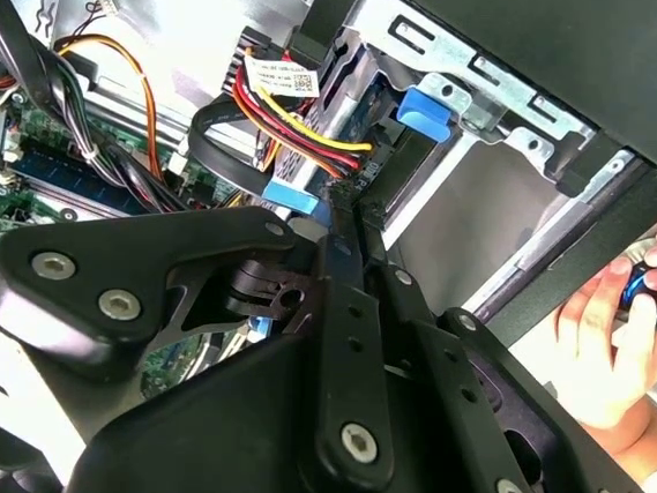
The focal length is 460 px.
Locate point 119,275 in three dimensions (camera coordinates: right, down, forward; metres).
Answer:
(-0.034, 0.005, 0.074)

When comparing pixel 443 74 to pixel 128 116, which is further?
pixel 128 116

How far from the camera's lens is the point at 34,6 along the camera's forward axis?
203 mm

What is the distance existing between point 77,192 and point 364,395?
0.26 m

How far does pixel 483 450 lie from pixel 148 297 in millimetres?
58

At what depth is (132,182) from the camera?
0.800 feet

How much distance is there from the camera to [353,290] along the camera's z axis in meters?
0.10

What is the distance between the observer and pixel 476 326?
123 mm

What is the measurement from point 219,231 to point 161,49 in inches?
8.66

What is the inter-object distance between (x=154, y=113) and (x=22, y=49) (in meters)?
0.11

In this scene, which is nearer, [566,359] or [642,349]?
[642,349]

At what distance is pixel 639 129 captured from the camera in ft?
0.43

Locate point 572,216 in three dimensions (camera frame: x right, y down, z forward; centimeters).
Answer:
(8.2, -1.0, 15.6)

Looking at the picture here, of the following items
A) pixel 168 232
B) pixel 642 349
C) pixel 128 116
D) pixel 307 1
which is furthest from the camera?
pixel 642 349

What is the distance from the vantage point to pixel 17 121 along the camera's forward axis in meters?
0.27

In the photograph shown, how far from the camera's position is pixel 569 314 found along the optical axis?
39.9 cm

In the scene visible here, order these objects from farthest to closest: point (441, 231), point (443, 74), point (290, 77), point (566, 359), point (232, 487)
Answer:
1. point (566, 359)
2. point (441, 231)
3. point (290, 77)
4. point (443, 74)
5. point (232, 487)

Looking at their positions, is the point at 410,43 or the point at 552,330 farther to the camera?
the point at 552,330

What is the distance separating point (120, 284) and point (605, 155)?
0.14 metres

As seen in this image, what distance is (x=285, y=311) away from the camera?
0.368 feet

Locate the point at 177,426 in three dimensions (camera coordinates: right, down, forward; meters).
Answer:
(-0.020, 0.024, 0.060)

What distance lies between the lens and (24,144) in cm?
27.8
